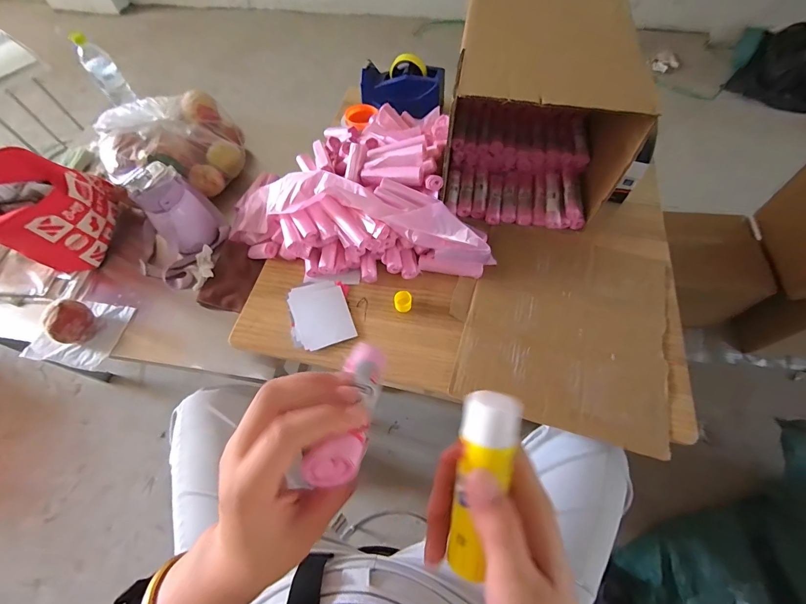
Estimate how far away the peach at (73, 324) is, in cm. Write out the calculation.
Edges: (42, 321), (96, 321)
Physical size ~ 10.6 cm
Size in the image = 96 - 42 = 54 px
Focal length ~ 360 px
Distance = focal length * physical size / size in the image = 360 * 10.6 / 54 = 70.7 cm
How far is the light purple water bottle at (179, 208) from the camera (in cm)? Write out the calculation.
Edges: (137, 168), (211, 245)
Physical size ~ 22.1 cm
Size in the image = sqrt((211 - 137)**2 + (245 - 168)**2) = 107 px
Distance = focal length * physical size / size in the image = 360 * 22.1 / 107 = 74.4 cm
